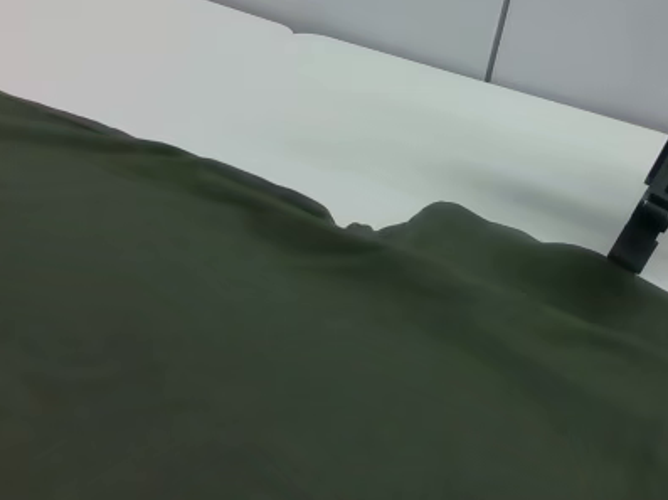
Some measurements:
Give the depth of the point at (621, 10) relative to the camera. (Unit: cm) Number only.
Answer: 82.2
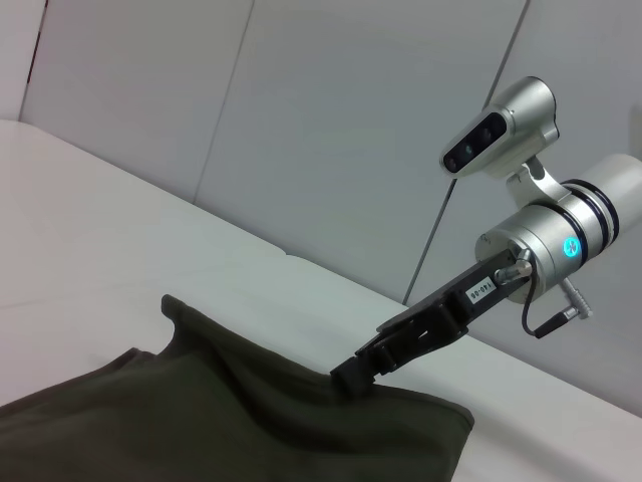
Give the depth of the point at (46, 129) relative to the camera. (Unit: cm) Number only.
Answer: 106.2
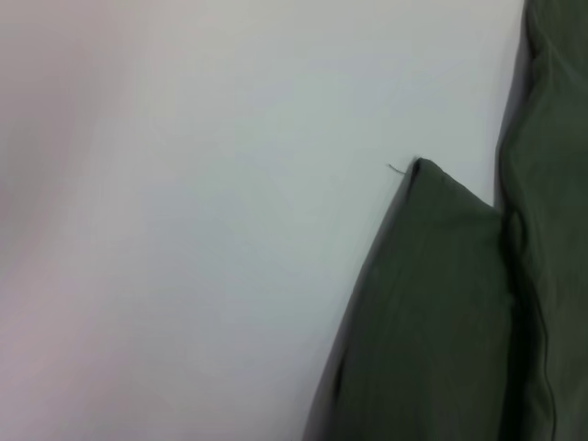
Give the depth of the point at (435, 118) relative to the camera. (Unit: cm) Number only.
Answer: 26.5
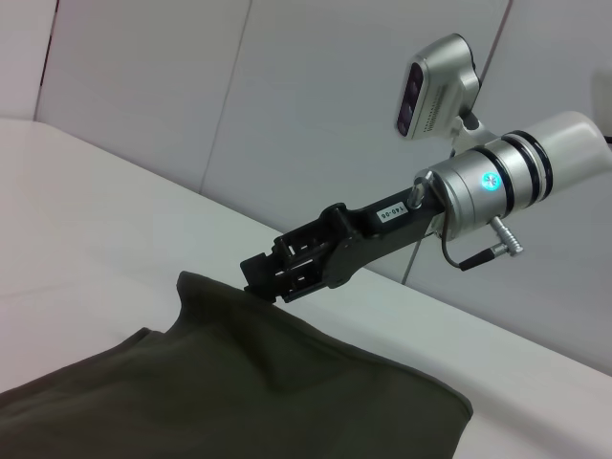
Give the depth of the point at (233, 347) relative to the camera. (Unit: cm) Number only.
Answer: 46.9
